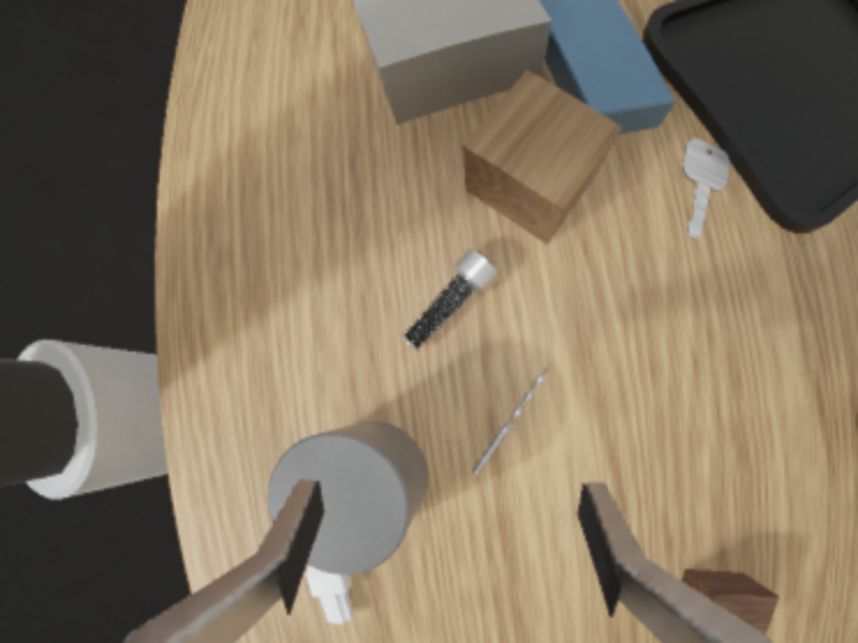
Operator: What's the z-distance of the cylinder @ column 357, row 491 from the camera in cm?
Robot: 15.2 centimeters
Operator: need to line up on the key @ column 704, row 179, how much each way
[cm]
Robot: 12.7 centimeters to the right, 7.7 centimeters up
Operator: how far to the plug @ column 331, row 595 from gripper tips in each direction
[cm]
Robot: 5.5 centimeters to the left, 10.2 centimeters down, 5.6 centimeters forward
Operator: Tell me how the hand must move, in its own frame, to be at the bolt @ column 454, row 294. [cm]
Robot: 0.1 centimeters to the right, 2.2 centimeters up, 10.9 centimeters forward
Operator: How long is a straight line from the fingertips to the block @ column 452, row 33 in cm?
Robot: 18.3 centimeters
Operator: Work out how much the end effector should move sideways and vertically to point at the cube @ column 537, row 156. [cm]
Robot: 3.3 centimeters to the right, 8.0 centimeters up
